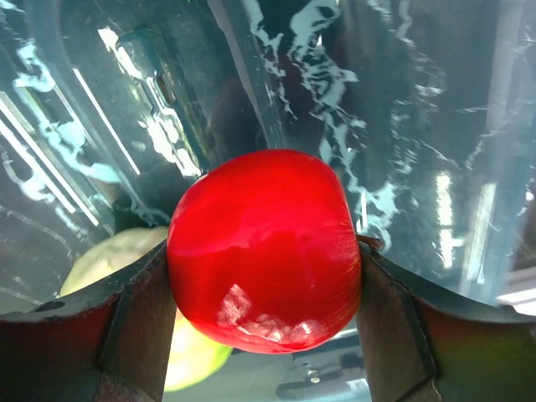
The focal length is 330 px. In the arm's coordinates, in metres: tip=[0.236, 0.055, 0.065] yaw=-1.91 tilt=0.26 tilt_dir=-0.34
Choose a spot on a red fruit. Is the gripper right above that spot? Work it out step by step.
Red fruit: at (265, 261)
Spot straight below the gripper: (267, 247)
Error right in the picture ≈ 0.000 m
Error up in the picture ≈ 0.027 m, ignoring height (the point only appears below the landing spot because of the viewpoint)
Picture right, in the arm's axes = (cos(yaw), sin(yaw)) = (cos(-1.91), sin(-1.91)) = (-0.333, -0.943)
Picture up, in the arm's axes = (-sin(yaw), cos(yaw)) = (0.943, -0.333)
Move = error right * picture right + error up * picture up = 0.000 * (-0.333, -0.943) + 0.027 * (0.943, -0.333) = (0.025, -0.009) m
Target = tip + move = (0.236, 0.055) + (0.025, -0.009) = (0.261, 0.046) m
Length of the move = sqrt(0.025^2 + (-0.009)^2) = 0.027 m
Lined up (within 0.02 m)? 0.027 >= 0.02, so no
